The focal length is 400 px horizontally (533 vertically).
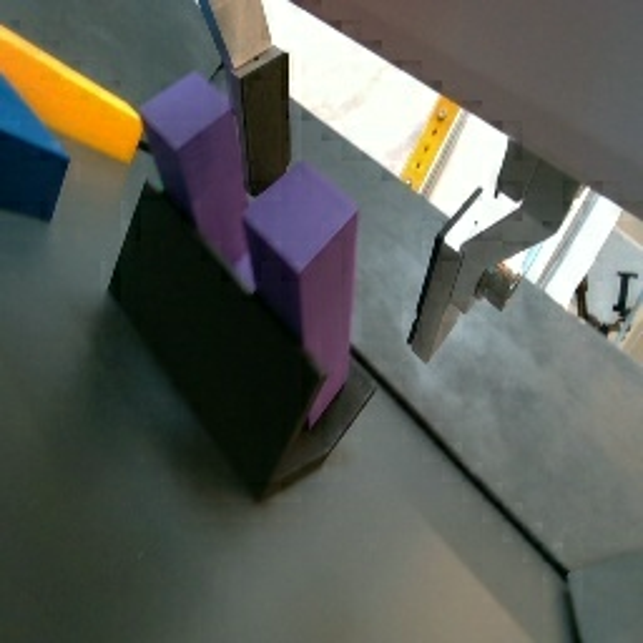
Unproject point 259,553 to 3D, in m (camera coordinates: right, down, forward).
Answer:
(-0.019, 0.061, 0.138)

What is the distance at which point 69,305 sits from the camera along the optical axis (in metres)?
0.174

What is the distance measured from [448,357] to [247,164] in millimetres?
291

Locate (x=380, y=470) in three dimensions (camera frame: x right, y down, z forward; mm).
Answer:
(41, 68, 245)

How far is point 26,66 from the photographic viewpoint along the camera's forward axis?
30.2cm

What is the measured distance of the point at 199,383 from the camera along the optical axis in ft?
0.567

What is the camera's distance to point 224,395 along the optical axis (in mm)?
166

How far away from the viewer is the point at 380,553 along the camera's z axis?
18.2cm

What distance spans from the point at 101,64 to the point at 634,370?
0.613 meters

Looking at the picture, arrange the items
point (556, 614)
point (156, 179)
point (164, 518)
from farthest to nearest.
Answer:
point (156, 179), point (556, 614), point (164, 518)

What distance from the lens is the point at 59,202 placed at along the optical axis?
242 mm

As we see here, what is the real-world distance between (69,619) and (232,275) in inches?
4.08

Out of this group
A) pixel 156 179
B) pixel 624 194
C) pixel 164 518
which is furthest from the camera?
pixel 156 179

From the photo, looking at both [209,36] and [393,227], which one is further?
[209,36]

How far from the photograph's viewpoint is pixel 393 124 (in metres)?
0.586

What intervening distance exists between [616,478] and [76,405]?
40.7 cm

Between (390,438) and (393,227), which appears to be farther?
(393,227)

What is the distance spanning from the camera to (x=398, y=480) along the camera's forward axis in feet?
0.822

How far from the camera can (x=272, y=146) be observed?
0.506 ft

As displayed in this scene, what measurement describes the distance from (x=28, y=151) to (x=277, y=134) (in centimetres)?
13.5

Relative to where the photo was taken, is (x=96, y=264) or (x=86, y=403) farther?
(x=96, y=264)

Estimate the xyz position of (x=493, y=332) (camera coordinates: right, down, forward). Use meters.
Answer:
(0.184, 0.006, 0.401)

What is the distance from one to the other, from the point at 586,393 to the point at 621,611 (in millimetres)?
172
